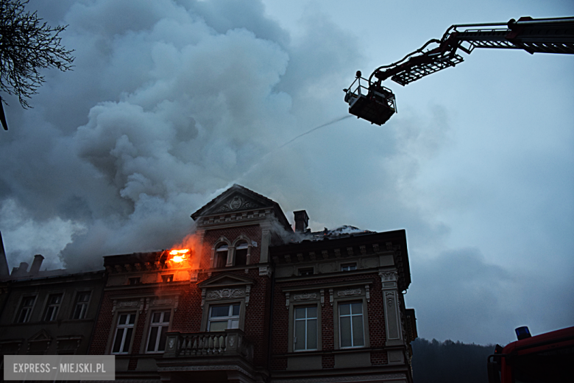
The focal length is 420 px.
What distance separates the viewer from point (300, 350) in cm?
1761

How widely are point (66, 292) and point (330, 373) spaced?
1484 cm

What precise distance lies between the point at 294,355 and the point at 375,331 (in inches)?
137

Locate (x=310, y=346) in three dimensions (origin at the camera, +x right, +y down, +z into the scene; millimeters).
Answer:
(978, 6537, 17766)

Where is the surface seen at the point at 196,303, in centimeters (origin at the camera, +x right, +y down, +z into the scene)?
(-426, 526, 1972)

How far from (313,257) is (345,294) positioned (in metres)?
2.28

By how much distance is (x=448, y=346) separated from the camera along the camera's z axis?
5841cm

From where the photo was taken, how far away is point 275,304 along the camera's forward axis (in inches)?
751

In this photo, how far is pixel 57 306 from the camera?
22.4 m

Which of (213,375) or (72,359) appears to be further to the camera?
(72,359)

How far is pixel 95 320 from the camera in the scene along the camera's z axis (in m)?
21.1

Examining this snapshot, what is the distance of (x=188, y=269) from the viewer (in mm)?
20953

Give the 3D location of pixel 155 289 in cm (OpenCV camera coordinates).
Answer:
(-650, 486, 2083)

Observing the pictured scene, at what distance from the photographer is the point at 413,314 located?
81.9ft

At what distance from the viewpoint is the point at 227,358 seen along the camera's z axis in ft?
53.1

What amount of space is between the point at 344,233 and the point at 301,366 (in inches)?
295

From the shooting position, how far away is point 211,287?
19.8 metres

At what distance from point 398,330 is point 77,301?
16464mm

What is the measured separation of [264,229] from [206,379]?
7.14 metres

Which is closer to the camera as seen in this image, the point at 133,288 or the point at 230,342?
the point at 230,342

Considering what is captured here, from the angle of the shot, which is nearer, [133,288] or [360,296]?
[360,296]
